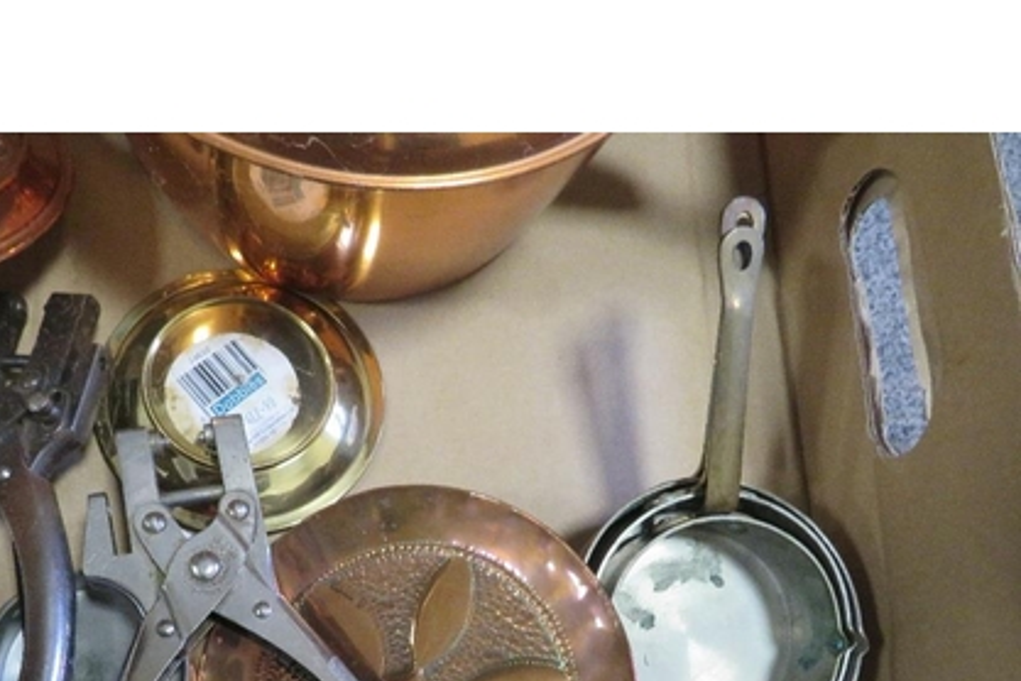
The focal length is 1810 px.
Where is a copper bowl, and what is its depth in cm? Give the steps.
Position in the image: (363, 202)
Edges: (177, 202), (559, 192)
Size in the image = √((559 - 177)² + (202 - 192)²) = 382 px
Real size ≈ 11.8 cm
Depth = focal length × real size / size in the image = 1810 × 11.8 / 382 = 55.9 cm
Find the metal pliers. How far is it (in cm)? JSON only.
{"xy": [184, 620], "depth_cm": 54.0}
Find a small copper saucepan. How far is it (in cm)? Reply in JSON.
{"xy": [730, 581], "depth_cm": 65.0}
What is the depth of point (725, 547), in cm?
64.8
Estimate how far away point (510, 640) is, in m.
0.60
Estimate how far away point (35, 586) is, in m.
0.56
